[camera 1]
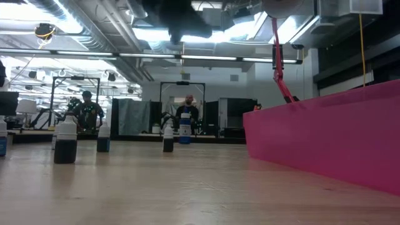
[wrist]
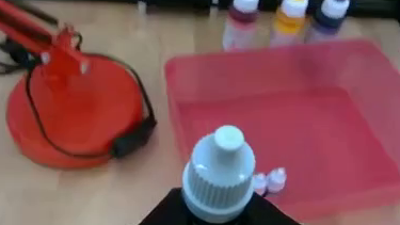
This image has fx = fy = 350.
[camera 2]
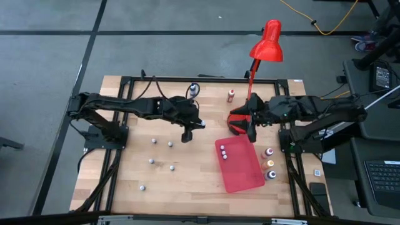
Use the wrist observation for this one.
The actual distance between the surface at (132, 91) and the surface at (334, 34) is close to 0.254m.
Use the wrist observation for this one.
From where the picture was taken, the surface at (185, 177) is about 0.088m away.
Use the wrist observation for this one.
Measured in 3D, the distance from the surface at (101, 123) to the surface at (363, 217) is 0.282m.
